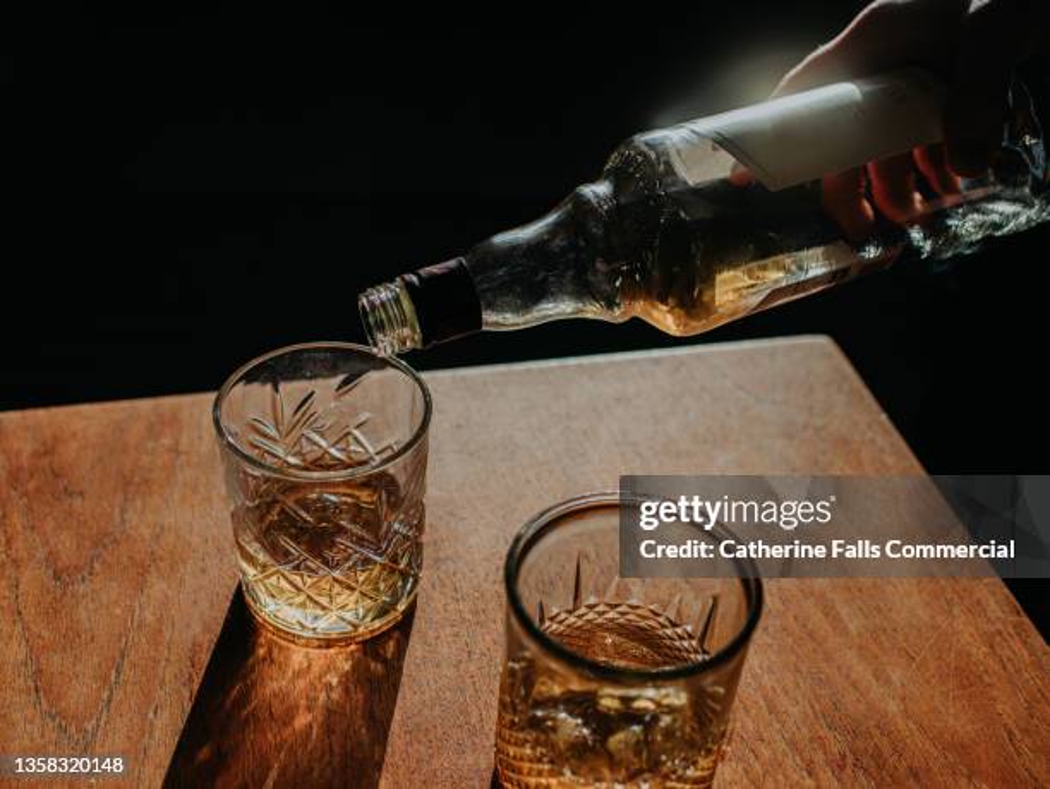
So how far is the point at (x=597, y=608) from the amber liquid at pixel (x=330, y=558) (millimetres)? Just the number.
103
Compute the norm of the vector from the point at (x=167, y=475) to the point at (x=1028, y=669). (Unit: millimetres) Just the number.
357
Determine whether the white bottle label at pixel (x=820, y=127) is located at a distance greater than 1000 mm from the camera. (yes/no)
No.
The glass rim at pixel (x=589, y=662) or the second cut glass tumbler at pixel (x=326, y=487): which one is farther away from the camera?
second cut glass tumbler
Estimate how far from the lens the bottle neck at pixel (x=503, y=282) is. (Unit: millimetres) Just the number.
694
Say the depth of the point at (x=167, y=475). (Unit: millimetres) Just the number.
746
